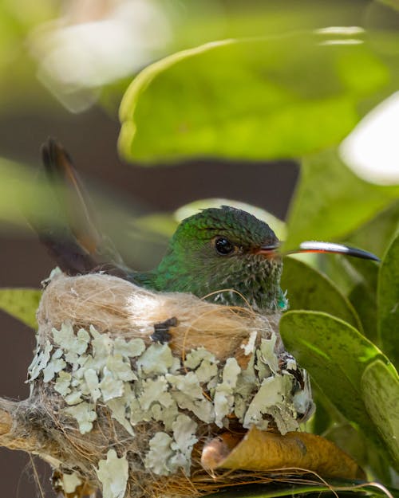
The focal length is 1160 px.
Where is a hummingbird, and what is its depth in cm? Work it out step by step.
Location: (190, 255)
Edge pixels: (32, 219), (377, 260)
Apparent size = sqrt((377 - 32)**2 + (260 - 219)**2) = 347 px
Actual size ~ 5.6 cm
Distance = focal length * actual size / apparent size = 1160 * 5.6 / 347 = 18.7 cm
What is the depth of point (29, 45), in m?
0.145
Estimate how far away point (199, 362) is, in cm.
15.5
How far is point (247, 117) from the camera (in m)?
0.123
